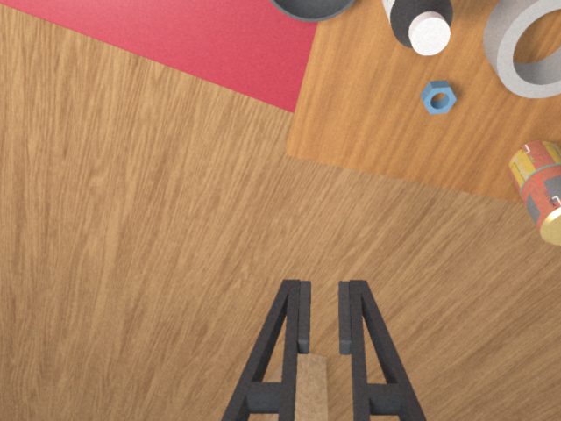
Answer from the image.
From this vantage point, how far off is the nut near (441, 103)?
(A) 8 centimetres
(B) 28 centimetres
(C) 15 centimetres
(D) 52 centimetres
D
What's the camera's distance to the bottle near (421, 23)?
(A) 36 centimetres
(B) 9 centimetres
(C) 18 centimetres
A
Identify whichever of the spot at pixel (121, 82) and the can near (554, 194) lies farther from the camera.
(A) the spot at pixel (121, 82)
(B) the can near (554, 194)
A
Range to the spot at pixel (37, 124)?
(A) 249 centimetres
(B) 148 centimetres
B
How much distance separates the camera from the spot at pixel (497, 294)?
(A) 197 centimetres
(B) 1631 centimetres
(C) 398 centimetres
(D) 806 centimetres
A
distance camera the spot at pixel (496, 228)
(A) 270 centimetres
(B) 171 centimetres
B
